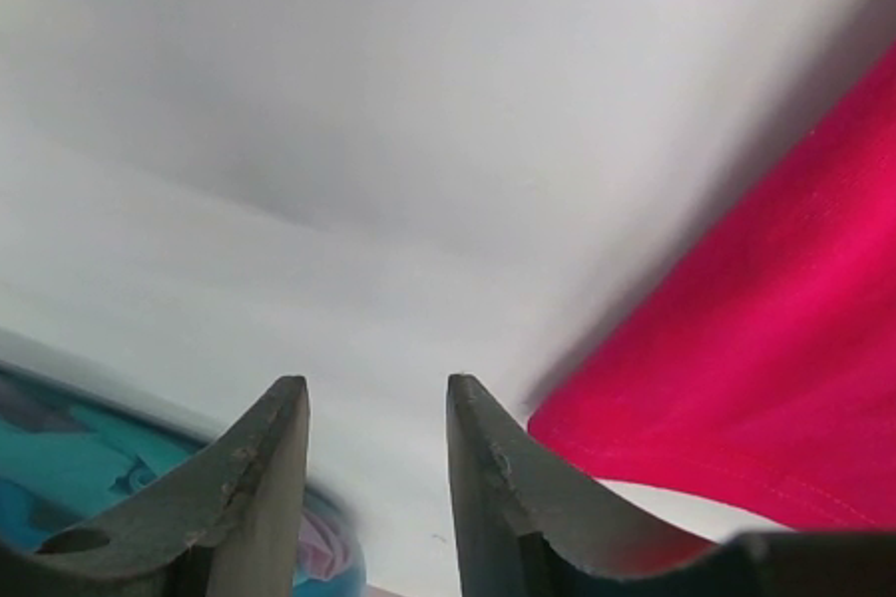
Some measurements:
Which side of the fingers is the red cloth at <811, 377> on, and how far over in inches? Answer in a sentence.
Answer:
In the left-right direction, the red cloth at <811, 377> is displaced from the claw by 3.7 inches to the right.
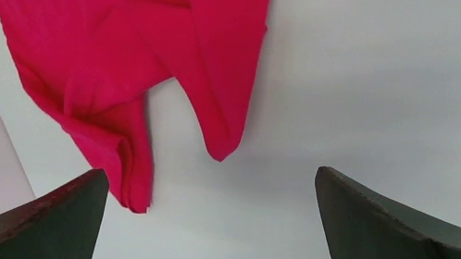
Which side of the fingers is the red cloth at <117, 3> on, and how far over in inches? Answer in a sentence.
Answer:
In the left-right direction, the red cloth at <117, 3> is displaced from the claw by 2.5 inches to the left.
